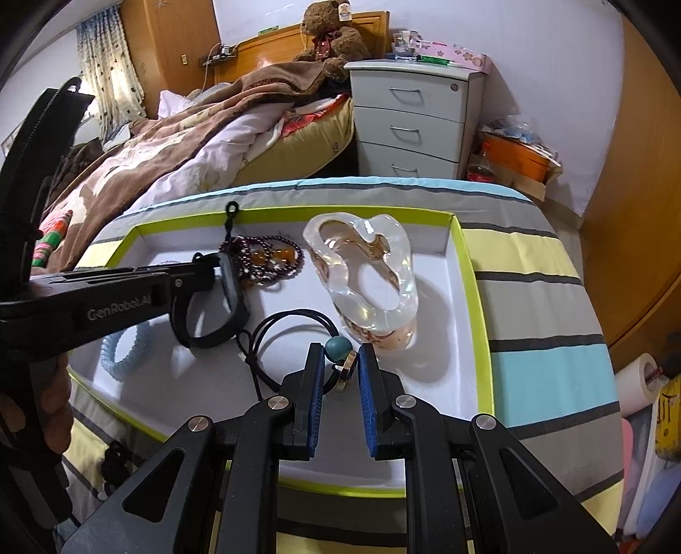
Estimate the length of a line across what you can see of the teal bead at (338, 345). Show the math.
Real span ≈ 1.3 cm
Edge pixels: (329, 359), (345, 337)
Apparent span = √((345 - 329)² + (359 - 337)²) = 27 px
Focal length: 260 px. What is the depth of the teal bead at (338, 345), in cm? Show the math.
Depth = focal length · real span / apparent span = 260 · 1.3 / 27 = 12.5 cm
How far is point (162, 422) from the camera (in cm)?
11.4
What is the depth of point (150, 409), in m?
0.119
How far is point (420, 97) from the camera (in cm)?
61.4
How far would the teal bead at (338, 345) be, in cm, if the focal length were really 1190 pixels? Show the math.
Depth = focal length · real span / apparent span = 1190 · 1.3 / 27 = 57.3 cm
